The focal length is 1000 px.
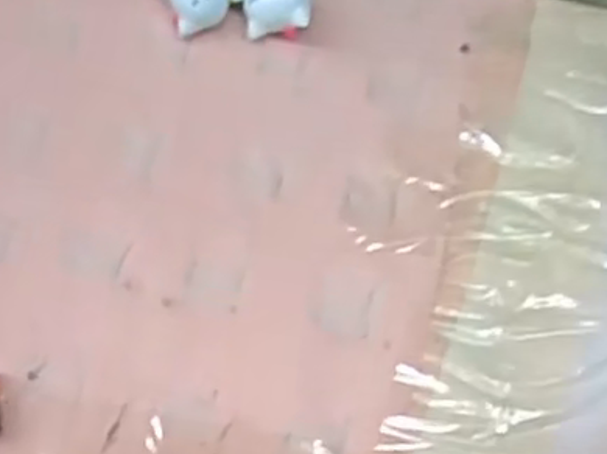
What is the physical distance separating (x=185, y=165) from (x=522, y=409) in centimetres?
14.4

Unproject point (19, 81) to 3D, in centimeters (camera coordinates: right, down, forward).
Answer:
(-10.8, -5.6, 37.6)

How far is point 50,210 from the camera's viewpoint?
13.79 inches

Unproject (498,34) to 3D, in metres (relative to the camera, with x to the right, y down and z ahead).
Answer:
(0.076, -0.075, 0.392)

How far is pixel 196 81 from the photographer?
0.38 meters

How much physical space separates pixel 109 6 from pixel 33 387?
15.5 cm

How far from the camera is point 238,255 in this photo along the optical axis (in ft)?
1.14

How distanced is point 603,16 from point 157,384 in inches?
8.84

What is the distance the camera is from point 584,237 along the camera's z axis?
1.172ft

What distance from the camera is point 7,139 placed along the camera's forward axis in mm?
364

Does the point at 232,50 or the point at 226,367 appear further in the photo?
the point at 232,50

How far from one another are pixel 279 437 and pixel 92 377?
6.5 cm

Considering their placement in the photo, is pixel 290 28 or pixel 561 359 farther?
pixel 290 28

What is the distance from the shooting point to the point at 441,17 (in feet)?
1.29

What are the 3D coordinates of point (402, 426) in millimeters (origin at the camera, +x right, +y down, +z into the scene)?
(32, 65, 325)

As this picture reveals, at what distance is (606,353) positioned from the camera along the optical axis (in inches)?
13.35

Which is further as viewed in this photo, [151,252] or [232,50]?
[232,50]

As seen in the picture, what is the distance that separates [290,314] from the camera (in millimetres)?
340

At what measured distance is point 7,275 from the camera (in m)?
0.34

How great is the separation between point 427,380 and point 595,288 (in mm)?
68

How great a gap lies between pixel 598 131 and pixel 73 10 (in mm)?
206
